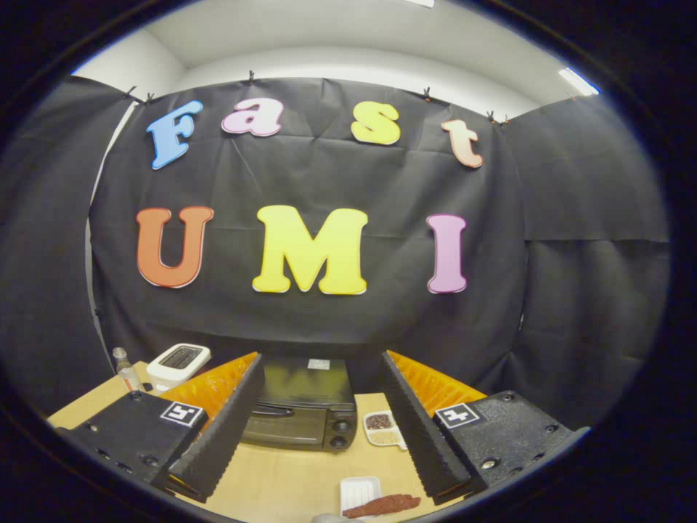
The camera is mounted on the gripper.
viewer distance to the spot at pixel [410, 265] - 74 cm
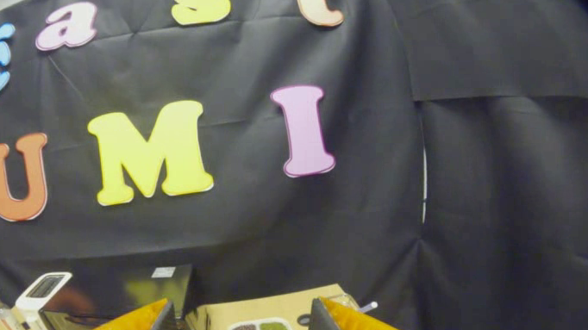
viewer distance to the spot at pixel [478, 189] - 71 cm
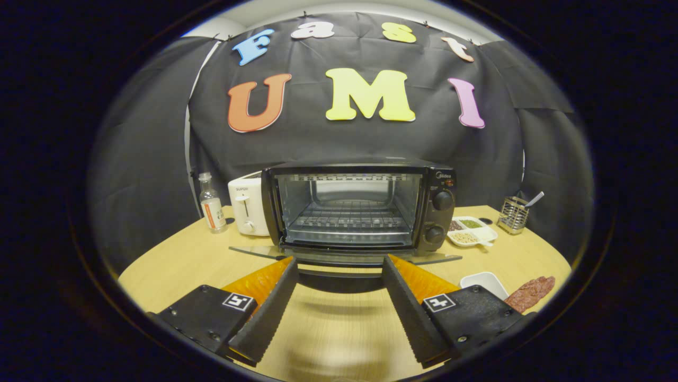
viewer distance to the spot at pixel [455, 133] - 57 cm
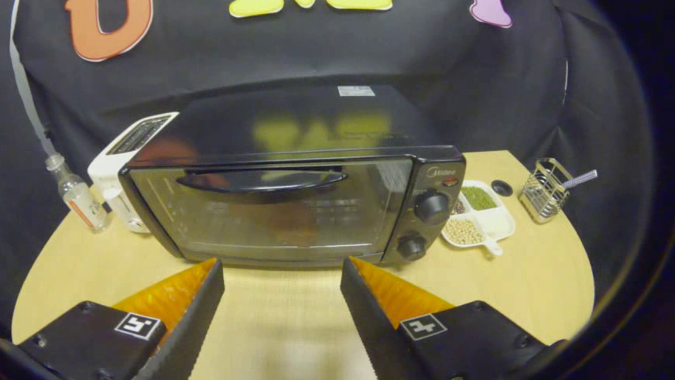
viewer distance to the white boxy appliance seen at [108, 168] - 24 cm
